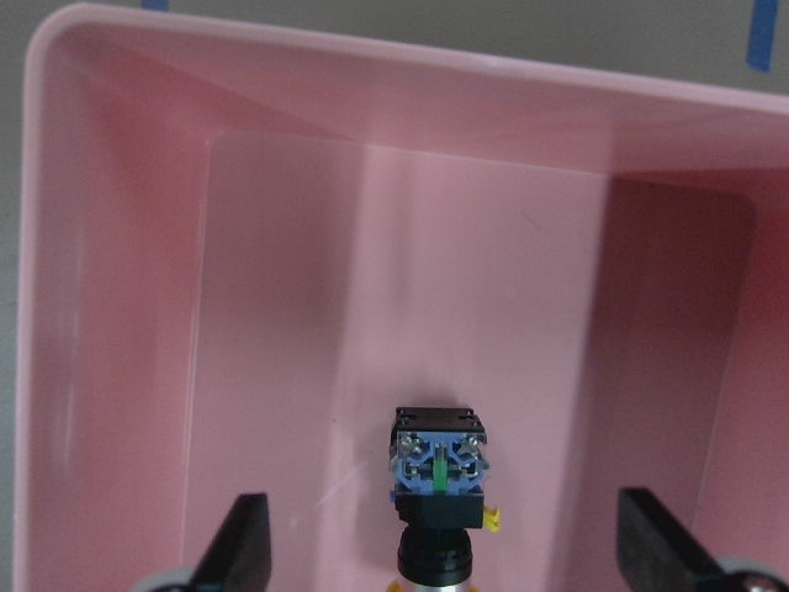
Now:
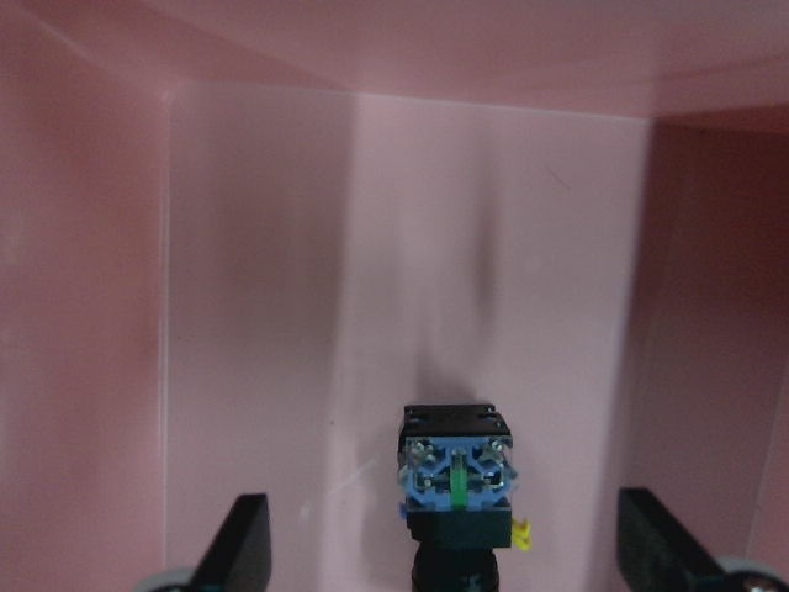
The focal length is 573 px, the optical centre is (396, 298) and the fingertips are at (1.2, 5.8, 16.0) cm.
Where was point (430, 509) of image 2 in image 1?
[415, 493]
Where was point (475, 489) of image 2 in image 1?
[453, 477]
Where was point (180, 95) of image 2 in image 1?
[220, 141]
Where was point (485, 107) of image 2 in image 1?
[472, 160]
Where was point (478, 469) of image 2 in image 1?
[457, 460]
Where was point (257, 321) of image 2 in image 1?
[273, 333]
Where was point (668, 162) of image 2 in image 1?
[624, 210]
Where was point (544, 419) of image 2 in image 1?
[514, 422]
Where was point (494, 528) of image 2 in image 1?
[469, 511]
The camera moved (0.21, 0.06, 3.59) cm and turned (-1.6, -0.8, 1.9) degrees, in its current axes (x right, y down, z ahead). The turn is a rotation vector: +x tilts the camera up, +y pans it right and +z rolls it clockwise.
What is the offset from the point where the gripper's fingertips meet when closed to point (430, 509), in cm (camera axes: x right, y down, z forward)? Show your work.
In image 1: (415, 493)
Lens distortion: small
Without the rotation = (415, 493) rotated by (1.6, 0.8, -1.9) degrees = (429, 475)
Shift in y = 475 − 509 = -34 px
Pixels from centre = 475 − 298 = 177 px
Depth = (focal length × move down − pixels from centre × move ahead) / shift = (573 × 0.06 − 177 × 3.59) / (-34) = (34.38 − 635.43) / (-34) = -601.05 / (-34) = 17.7 cm
Right of the camera = (x − centre x) × depth / focal length = (430 − 396) × 17.7 / 573 = 1.1 cm
Down from the camera = (y − centre y) × depth / focal length = (509 − 298) × 17.7 / 573 = 6.5 cm
From the fingertips = (right, down, depth) − fingertips = (1.1, 6.5, 17.7) − (1.2, 5.8, 16.0) = (-0.1, 0.7, 1.7) cm
If I closed now, would that point be between the fingertips? no
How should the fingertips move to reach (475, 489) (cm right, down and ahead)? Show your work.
In image 1: (453, 477)
Lens distortion: small
Without the rotation = (453, 477) rotated by (1.6, 0.8, -1.9) degrees = (466, 458)
Shift in y = 458 − 489 = -31 px
Pixels from centre = 458 − 298 = 160 px
Depth = (focal length × move down − pixels from centre × move ahead) / shift = (573 × 0.06 − 160 × 3.59) / (-31) = (34.38 − 574.4) / (-31) = -540.02 / (-31) = 17.4 cm
Right of the camera = (x − centre x) × depth / focal length = (475 − 396) × 17.4 / 573 = 2.4 cm
Down from the camera = (y − centre y) × depth / focal length = (489 − 298) × 17.4 / 573 = 5.8 cm
From the fingertips = (right, down, depth) − fingertips = (2.4, 5.8, 17.4) − (1.2, 5.8, 16.0) = (1.2, 0.0, 1.4) cm
If I closed now, would that point be between the fingertips? maybe
